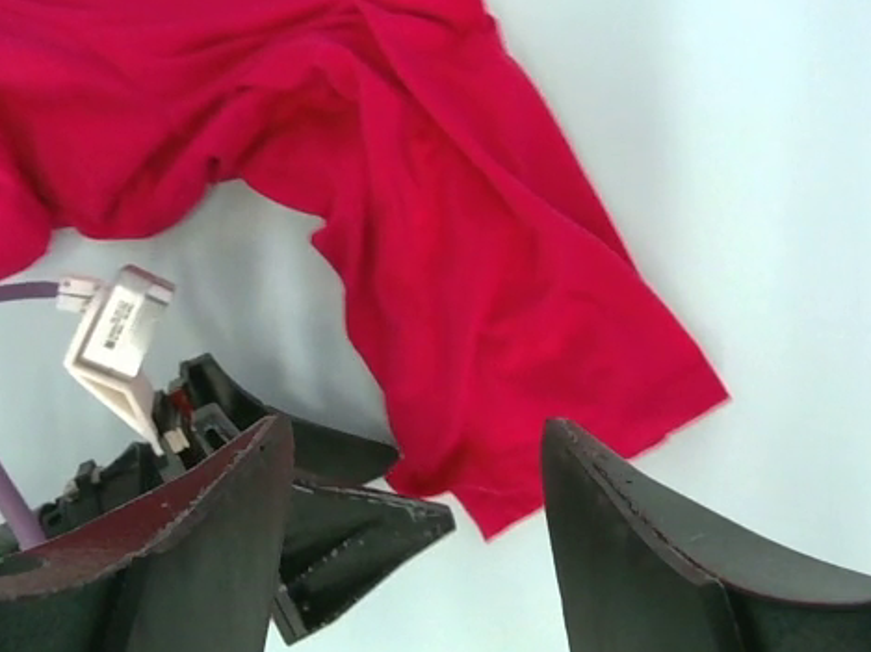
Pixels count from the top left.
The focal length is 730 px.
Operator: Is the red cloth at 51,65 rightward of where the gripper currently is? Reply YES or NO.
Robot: NO
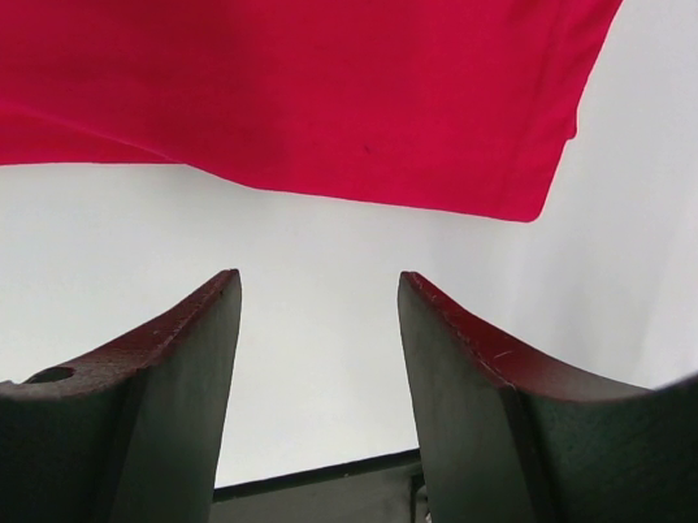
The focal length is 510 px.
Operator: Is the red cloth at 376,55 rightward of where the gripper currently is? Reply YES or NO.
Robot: YES
